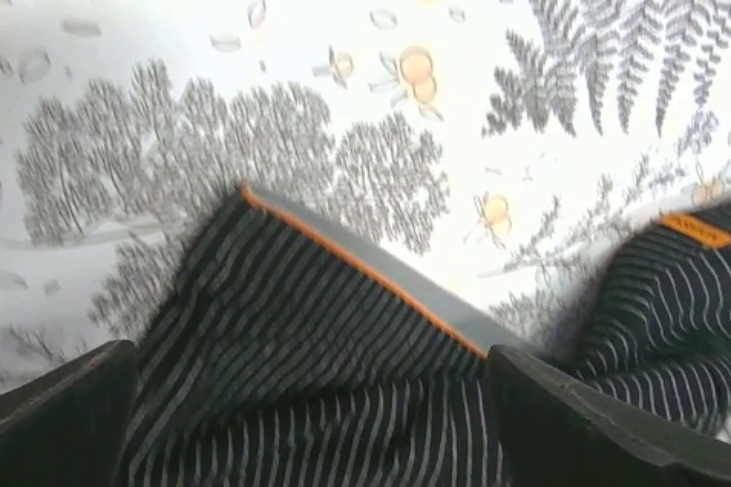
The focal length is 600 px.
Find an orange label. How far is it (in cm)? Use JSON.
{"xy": [684, 224], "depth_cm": 23.6}
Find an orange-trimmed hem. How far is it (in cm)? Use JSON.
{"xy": [252, 198], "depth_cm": 17.1}
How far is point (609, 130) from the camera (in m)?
0.222
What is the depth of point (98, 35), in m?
0.151
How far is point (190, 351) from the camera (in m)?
0.182
